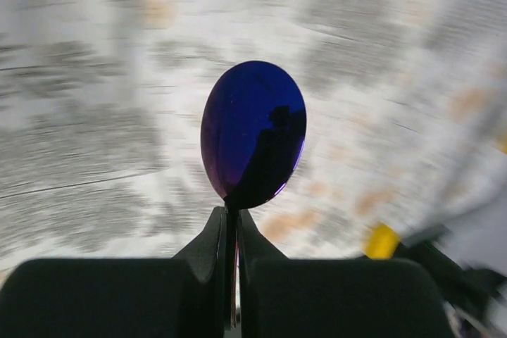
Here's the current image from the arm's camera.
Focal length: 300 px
Suppose a half-photo thumbnail must exclude the part of the cloth at (75,80). Which half, right or left, should it show?
[A] right
[B] left

[A]

To spot the cloth at (75,80) near the end of an edge-to-edge sweep of the photo, should the sweep begin at the right or left edge?
[A] right
[B] left

[A]

